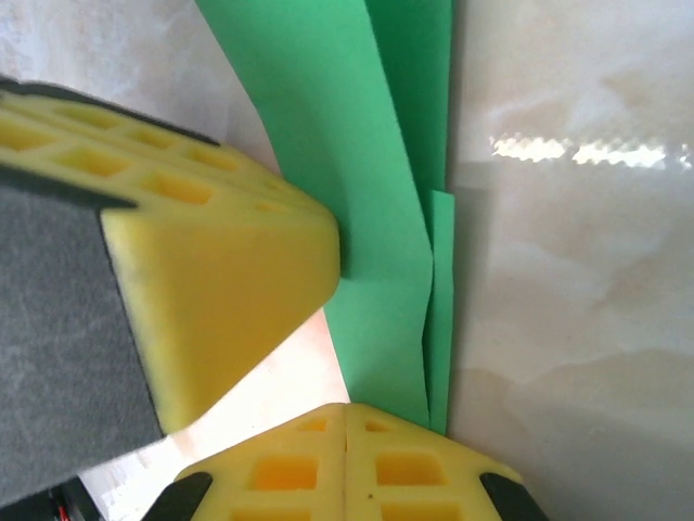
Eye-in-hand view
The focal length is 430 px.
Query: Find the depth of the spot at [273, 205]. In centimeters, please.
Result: 6.6 centimeters
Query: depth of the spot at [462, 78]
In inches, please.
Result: 2.4 inches
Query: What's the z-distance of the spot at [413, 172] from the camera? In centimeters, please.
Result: 6.9 centimeters
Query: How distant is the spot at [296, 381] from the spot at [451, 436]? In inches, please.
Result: 1.7 inches
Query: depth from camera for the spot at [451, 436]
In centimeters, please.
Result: 7.6 centimeters
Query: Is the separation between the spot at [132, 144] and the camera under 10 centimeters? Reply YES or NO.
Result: YES
